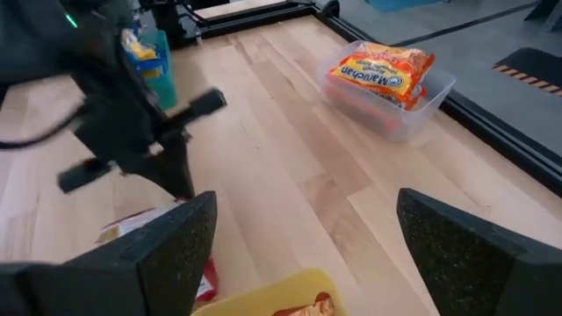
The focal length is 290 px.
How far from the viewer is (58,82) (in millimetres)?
591

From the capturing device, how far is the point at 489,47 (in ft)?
7.691

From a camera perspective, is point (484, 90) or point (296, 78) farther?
point (484, 90)

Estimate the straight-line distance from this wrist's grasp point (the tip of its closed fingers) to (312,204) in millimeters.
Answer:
264

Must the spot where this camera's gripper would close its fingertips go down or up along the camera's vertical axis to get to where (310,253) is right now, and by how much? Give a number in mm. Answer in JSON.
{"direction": "down", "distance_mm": 92}

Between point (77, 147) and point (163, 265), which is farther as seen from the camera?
point (77, 147)

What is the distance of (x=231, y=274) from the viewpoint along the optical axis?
31.3 cm

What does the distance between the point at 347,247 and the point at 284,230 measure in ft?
0.248

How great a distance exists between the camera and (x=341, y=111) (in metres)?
0.486

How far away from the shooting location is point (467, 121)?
0.445 meters

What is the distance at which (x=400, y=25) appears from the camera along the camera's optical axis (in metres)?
2.663

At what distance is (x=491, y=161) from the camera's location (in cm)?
40.1

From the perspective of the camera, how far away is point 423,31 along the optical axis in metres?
2.579

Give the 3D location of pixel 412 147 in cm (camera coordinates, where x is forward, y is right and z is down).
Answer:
(42.6, 20.0, -1.5)

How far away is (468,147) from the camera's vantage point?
1.381ft

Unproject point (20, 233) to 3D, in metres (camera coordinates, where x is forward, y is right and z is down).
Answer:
(0.359, -0.328, 0.098)

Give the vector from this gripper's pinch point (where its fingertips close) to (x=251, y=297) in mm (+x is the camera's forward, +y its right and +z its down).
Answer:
(141, -35, 105)

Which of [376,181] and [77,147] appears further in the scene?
[77,147]

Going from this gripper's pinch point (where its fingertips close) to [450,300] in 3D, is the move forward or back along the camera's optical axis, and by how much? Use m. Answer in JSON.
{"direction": "back", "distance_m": 0.032}

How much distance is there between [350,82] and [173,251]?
0.412 metres

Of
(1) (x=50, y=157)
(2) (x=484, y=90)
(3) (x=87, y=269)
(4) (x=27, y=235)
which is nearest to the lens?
(3) (x=87, y=269)

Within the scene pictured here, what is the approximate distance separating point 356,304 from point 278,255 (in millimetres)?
95

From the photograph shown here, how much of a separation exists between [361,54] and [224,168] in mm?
281

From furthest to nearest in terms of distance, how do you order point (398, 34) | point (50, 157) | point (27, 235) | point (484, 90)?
1. point (398, 34)
2. point (484, 90)
3. point (50, 157)
4. point (27, 235)

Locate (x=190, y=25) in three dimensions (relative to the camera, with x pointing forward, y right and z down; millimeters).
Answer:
(694, -215, -323)

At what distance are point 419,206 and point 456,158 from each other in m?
0.383

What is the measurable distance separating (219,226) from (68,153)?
29.6 cm
